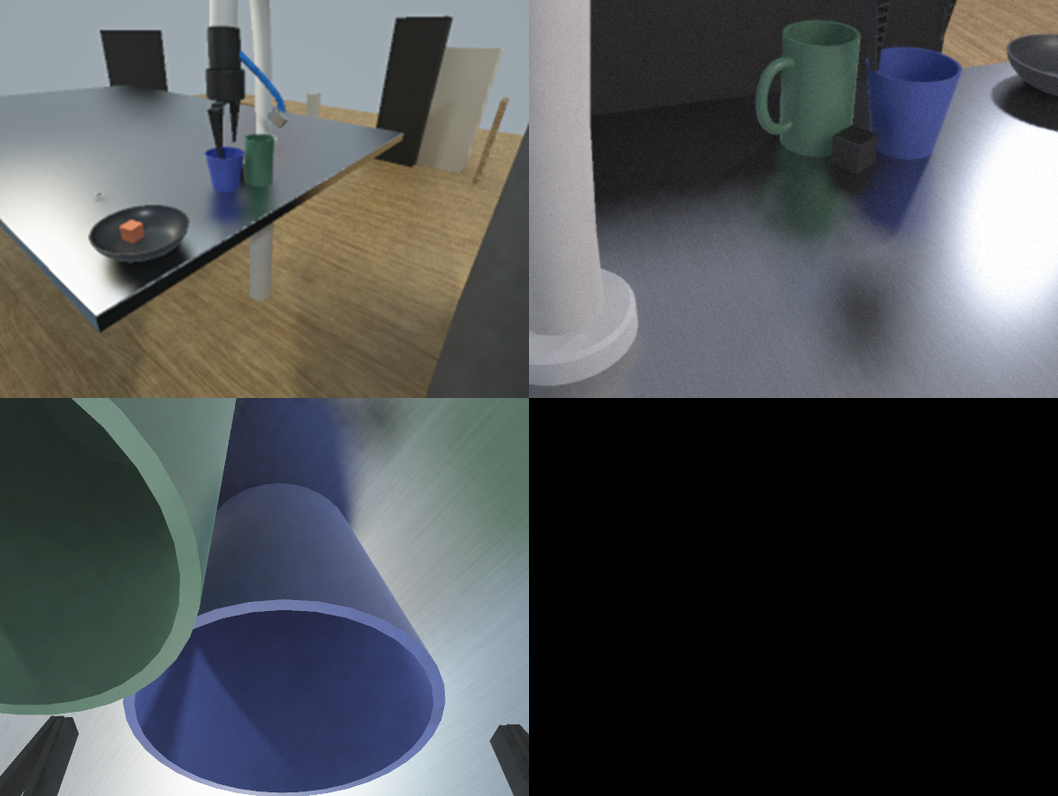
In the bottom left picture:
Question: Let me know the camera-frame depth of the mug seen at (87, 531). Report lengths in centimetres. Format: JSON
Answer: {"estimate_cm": 12.7}

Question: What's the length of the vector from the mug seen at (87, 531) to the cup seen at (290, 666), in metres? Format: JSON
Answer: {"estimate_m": 0.094}

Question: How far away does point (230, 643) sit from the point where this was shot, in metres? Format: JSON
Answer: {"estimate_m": 0.183}

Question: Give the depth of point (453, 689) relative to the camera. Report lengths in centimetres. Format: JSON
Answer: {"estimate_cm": 24.5}

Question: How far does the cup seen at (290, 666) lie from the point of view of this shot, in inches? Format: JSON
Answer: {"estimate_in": 7.2}

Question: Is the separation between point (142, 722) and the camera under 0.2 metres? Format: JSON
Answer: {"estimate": true}

